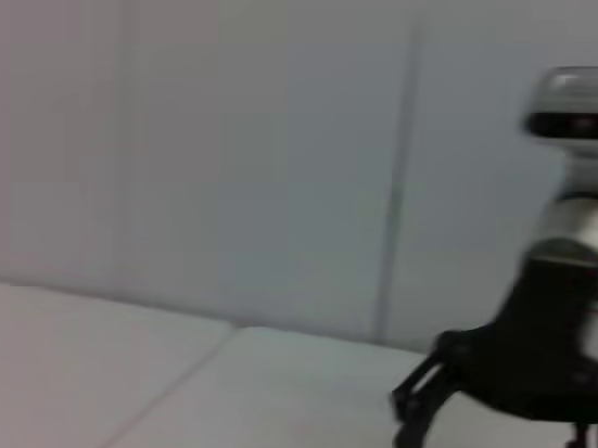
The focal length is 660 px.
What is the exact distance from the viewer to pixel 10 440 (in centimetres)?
59.8

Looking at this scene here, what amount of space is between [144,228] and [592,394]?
2.294 ft

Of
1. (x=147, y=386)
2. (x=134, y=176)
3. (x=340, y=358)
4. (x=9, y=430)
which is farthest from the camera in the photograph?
(x=134, y=176)

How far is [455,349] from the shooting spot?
44.2 cm

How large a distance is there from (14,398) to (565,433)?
55.8 centimetres

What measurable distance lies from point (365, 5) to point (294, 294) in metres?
0.385

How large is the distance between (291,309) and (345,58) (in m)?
0.345

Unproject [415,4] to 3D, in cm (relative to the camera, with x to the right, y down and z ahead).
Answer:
(13.7, -25.9, 79.8)

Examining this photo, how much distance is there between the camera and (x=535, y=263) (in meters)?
0.414

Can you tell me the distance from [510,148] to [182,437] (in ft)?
1.616

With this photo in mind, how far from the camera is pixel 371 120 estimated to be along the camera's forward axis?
0.836 m

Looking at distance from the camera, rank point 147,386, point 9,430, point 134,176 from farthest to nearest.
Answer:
1. point 134,176
2. point 147,386
3. point 9,430

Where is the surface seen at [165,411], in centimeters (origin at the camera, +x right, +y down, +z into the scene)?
(-13.5, 19.1, 66.6)

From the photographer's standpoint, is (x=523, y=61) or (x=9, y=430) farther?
(x=523, y=61)

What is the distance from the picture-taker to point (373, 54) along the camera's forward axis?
821 mm

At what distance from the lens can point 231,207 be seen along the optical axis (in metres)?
0.917

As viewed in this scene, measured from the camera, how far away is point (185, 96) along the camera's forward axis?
2.978 ft

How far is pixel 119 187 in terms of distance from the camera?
0.965 meters

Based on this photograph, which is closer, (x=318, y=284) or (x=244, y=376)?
(x=244, y=376)

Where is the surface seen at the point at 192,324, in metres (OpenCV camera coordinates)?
(-0.146, 0.139, 0.900)

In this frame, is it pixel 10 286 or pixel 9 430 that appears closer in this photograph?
pixel 9 430

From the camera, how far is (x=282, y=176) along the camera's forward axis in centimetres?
88.6

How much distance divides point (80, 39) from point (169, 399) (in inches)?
21.21
